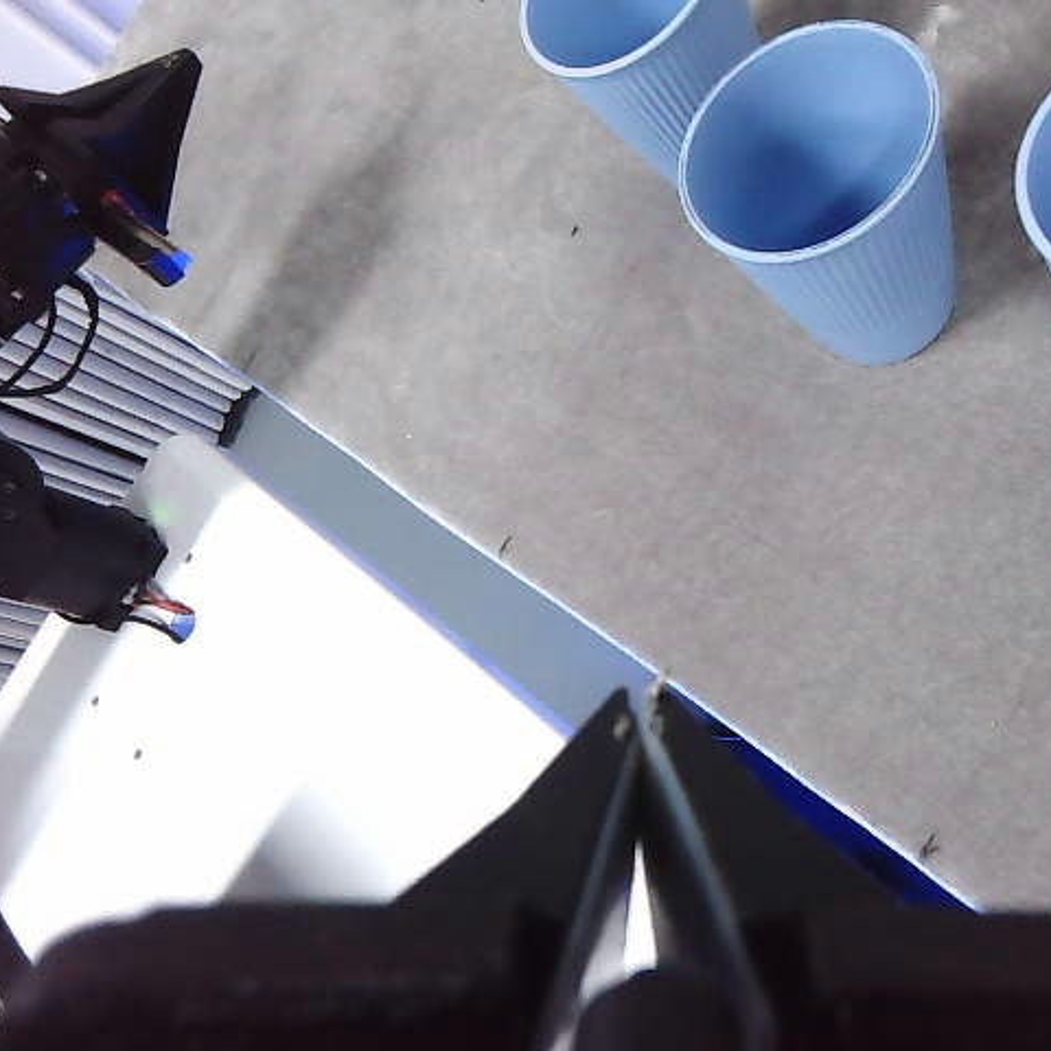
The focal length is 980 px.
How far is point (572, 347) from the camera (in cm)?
46.6
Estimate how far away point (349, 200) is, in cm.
56.9
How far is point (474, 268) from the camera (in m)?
0.509
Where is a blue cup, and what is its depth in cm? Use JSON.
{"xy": [811, 180], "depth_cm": 37.2}
